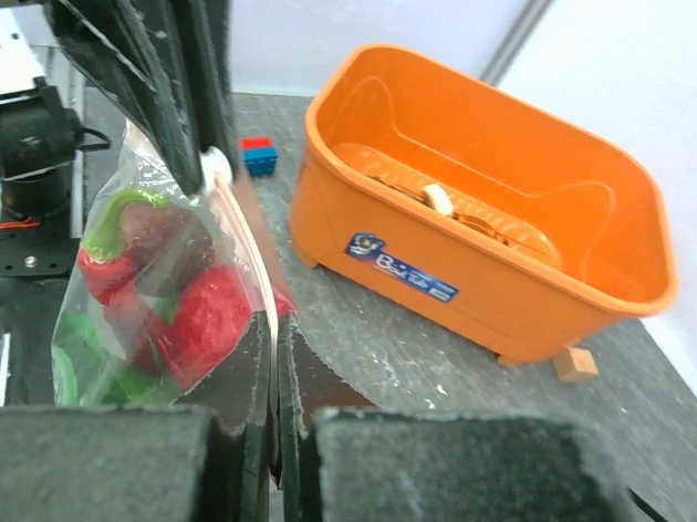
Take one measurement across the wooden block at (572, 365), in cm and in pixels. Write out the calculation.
Real size ≈ 4.1 cm
Edges: (557, 372), (593, 358)
Apparent size = √((593 − 557)² + (372 − 358)²) = 39 px
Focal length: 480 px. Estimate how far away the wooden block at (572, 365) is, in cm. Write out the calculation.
Depth = focal length × real size ÷ apparent size = 480 × 4.1 ÷ 39 = 50.5 cm
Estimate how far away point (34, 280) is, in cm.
46.8
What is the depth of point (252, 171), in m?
0.623
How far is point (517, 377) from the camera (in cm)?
54.0
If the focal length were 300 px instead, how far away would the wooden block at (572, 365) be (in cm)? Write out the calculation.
Depth = focal length × real size ÷ apparent size = 300 × 4.1 ÷ 39 = 31.5 cm
